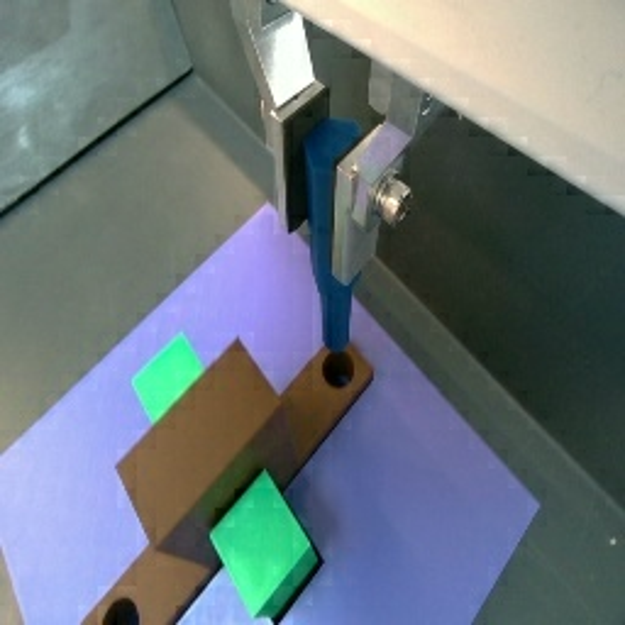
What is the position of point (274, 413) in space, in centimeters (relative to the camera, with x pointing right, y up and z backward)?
(-1.2, -3.0, -15.0)

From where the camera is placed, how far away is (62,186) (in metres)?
0.395

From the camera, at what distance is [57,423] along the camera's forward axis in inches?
9.34

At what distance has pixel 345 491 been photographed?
21.0 centimetres

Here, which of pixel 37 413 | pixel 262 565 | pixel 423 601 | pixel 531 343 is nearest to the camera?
pixel 262 565

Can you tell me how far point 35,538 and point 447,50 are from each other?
26.3 cm

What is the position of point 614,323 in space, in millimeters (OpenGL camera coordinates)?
(169, -5, -207)

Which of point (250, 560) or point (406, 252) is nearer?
point (250, 560)

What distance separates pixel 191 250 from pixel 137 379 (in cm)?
18.0

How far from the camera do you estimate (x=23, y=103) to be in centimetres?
38.5

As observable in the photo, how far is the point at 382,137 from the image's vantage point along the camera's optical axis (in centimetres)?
11.6

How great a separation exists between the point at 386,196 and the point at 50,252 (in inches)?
14.52

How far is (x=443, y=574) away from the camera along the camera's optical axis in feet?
0.626

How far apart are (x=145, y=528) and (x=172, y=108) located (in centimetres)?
38.9

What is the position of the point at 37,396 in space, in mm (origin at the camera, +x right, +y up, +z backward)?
(-217, -51, -306)

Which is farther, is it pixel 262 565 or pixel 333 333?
pixel 333 333

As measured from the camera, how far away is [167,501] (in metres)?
0.137

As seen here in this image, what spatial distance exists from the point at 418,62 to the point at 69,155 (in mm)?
438

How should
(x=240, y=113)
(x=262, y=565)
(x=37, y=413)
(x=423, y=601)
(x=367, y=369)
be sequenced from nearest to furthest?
1. (x=262, y=565)
2. (x=423, y=601)
3. (x=367, y=369)
4. (x=37, y=413)
5. (x=240, y=113)

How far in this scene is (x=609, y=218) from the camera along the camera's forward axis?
0.188 meters

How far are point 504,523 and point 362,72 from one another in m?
0.225

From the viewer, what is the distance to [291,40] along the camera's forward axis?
12.2 centimetres

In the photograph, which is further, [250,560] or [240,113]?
[240,113]
